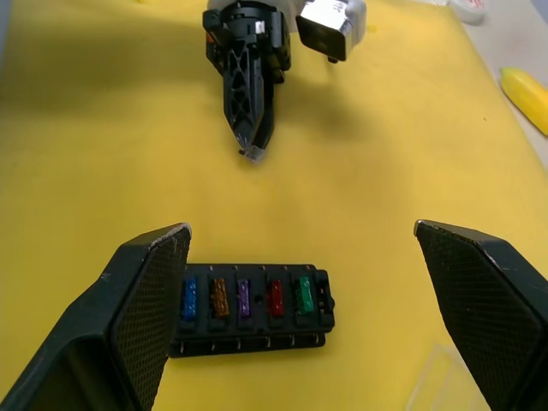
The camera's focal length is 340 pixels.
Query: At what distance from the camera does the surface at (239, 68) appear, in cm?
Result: 24.2
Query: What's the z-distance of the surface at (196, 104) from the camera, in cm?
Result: 26.7
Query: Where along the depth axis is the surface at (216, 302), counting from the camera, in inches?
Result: 6.8
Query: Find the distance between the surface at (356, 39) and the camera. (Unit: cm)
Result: 26.1
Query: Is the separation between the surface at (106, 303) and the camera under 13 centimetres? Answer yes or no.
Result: Yes.
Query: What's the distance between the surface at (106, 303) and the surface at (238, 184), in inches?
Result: 7.4
